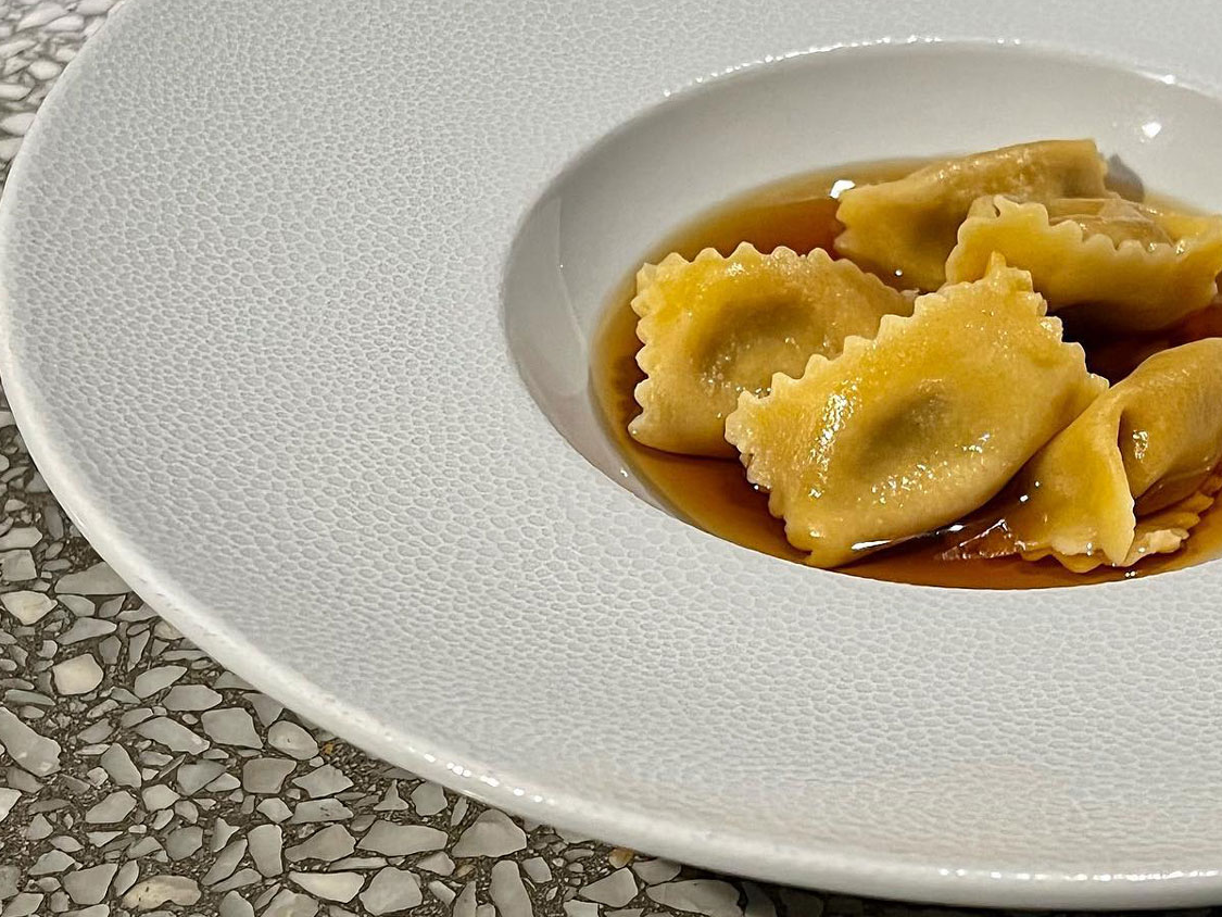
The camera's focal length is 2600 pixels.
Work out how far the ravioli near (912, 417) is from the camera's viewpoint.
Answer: ~32.9 centimetres
